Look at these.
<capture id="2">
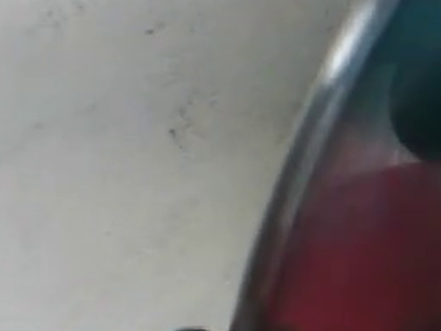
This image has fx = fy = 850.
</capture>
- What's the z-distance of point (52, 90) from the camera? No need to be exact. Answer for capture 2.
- about 6 inches
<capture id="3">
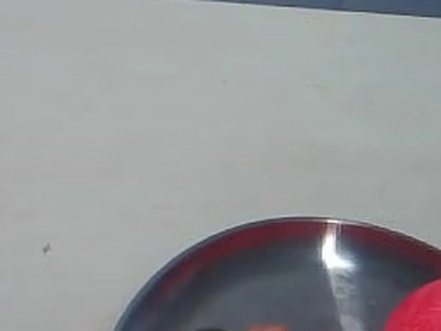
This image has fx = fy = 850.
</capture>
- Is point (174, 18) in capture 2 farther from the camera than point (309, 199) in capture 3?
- no
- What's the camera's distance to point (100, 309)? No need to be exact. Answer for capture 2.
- about 7 inches
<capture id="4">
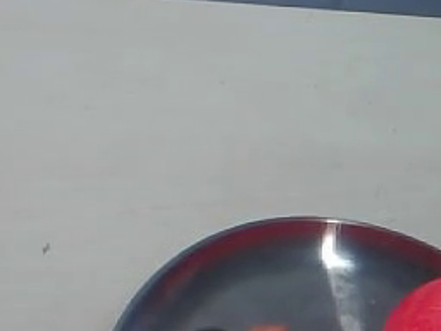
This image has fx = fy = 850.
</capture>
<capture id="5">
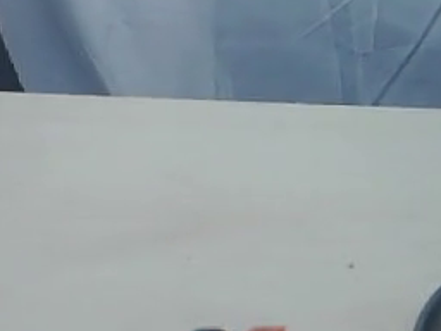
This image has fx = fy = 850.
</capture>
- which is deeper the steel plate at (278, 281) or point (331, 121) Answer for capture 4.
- point (331, 121)
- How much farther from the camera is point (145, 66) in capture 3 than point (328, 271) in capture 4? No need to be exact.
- 4 inches
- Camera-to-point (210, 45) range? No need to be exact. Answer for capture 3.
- about 24 inches
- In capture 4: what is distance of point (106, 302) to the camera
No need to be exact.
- about 17 inches
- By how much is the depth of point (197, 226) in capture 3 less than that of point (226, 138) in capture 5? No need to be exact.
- 6 inches
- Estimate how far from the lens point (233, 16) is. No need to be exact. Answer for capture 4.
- about 25 inches
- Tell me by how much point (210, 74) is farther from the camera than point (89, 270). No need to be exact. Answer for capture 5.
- about 14 inches
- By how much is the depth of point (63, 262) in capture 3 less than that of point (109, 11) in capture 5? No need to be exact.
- 15 inches
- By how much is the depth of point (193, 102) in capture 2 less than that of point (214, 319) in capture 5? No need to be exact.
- 10 inches
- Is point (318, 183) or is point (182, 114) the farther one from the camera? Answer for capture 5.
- point (182, 114)
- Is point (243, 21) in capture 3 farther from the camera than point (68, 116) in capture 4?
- yes
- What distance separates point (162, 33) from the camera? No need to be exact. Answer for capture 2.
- about 6 inches
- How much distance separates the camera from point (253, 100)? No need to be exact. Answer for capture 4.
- about 22 inches
